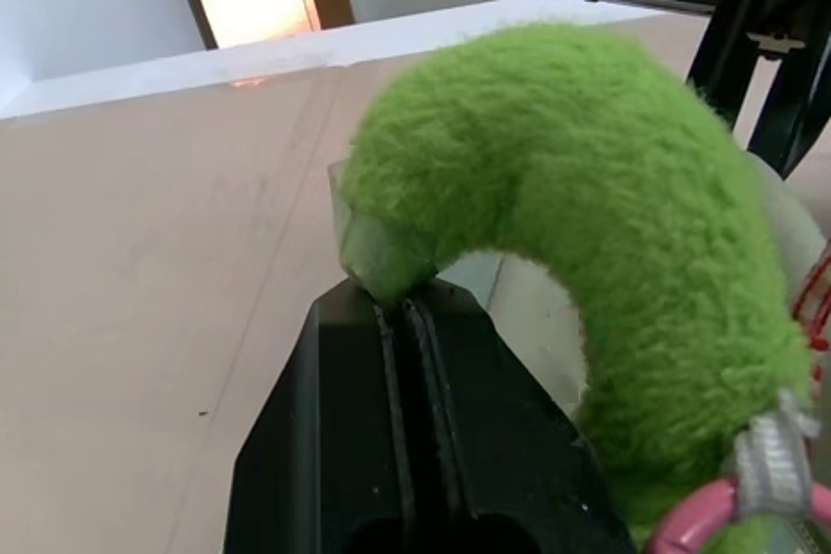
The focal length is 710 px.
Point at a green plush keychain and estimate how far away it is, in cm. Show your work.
Pixel: (545, 144)
Edges: (405, 74), (765, 410)
Apparent size = √((765 − 405)² + (410 − 74)²) = 492 px
Real size ≈ 4.7 cm
Distance = focal length × real size ÷ apparent size = 710 × 4.7 ÷ 492 = 6.8 cm
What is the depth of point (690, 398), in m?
0.06
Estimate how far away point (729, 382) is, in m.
0.06
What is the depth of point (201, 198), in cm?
51.1
